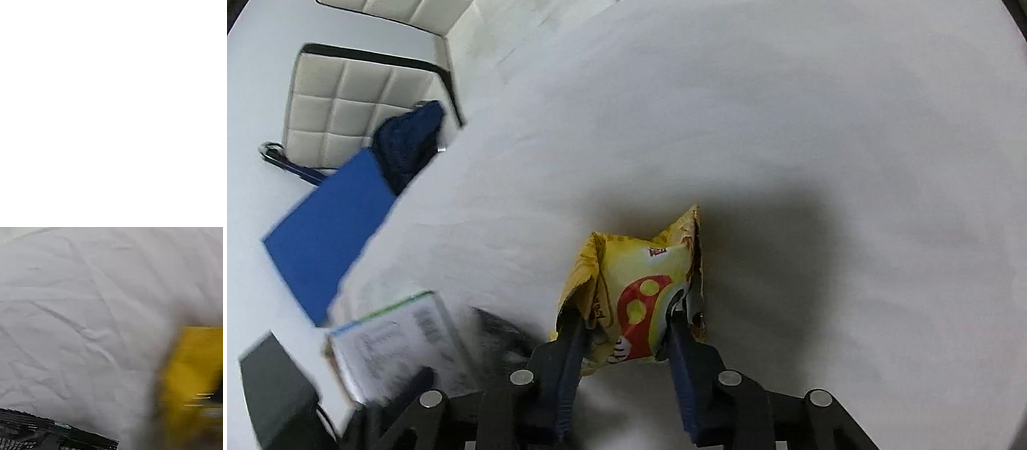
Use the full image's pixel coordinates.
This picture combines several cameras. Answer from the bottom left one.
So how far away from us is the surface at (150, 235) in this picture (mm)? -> approx. 162 millimeters
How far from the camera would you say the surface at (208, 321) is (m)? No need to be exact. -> approx. 0.16 meters
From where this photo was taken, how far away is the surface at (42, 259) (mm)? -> approx. 147 millimeters
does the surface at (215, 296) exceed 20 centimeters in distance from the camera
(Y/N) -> N
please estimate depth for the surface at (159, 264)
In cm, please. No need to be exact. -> approx. 16 centimeters
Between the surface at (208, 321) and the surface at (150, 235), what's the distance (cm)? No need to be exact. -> approx. 7 centimeters
